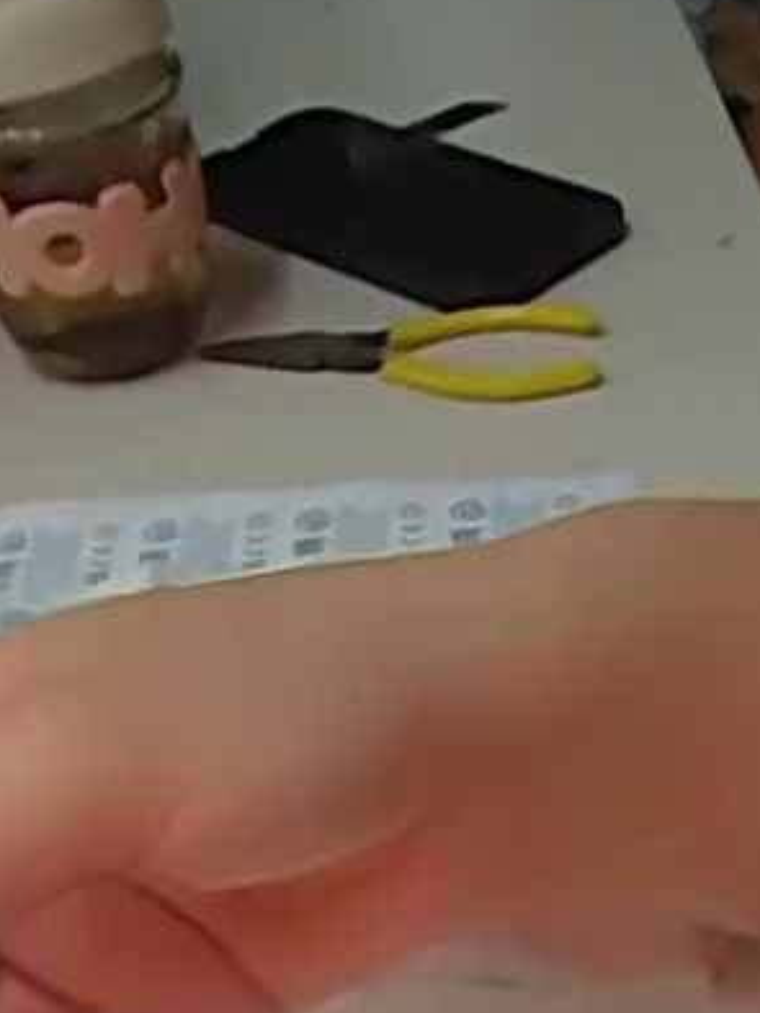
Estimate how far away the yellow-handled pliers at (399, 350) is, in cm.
56.5
